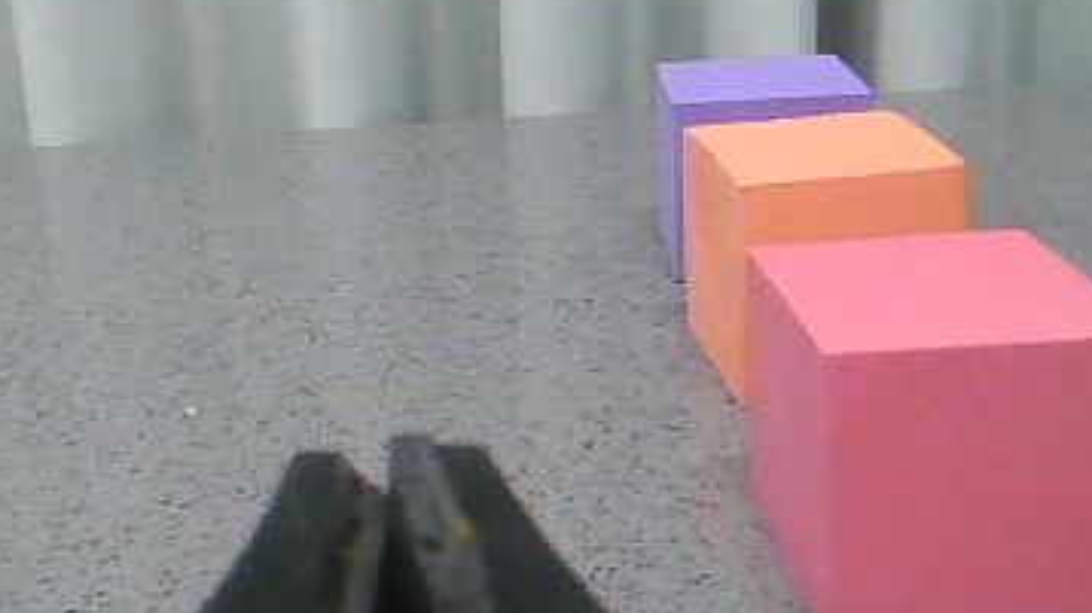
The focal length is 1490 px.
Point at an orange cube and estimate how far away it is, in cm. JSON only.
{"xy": [843, 175], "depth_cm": 37.6}
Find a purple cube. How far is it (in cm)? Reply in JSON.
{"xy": [767, 89], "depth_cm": 47.4}
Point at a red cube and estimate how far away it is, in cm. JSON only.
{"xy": [950, 458], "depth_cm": 28.1}
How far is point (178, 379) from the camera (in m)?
0.440
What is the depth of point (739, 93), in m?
0.472
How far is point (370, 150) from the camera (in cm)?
67.2
